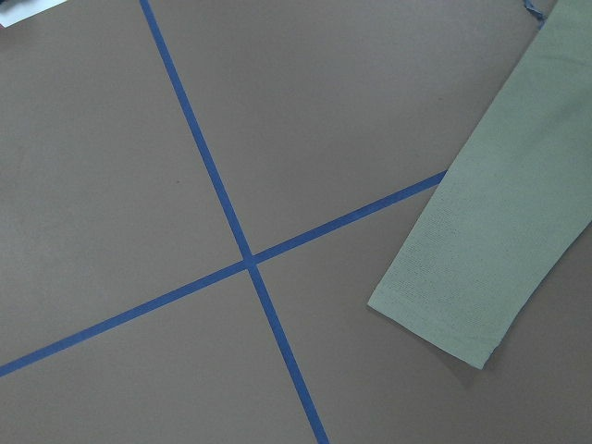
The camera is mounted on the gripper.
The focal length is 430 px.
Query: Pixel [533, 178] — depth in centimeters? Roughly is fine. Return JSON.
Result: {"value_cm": 44}
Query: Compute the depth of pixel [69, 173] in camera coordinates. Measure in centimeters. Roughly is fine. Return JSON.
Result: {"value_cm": 48}
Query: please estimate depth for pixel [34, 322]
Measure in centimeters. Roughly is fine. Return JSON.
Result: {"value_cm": 44}
